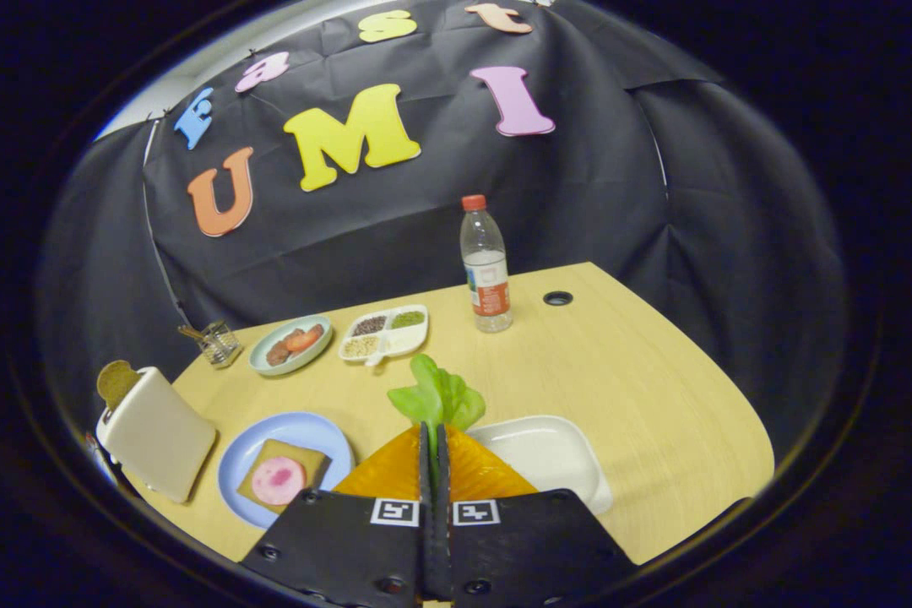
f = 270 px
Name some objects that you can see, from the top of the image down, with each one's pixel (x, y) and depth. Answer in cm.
yellow letter: [373, 116], 53.7 cm
plastic bottle: [483, 250], 36.9 cm
white divided plate: [401, 341], 45.1 cm
small glass jar: [218, 344], 48.8 cm
white divided plate: [257, 361], 46.3 cm
blue plate: [306, 430], 27.5 cm
white divided plate: [550, 453], 19.8 cm

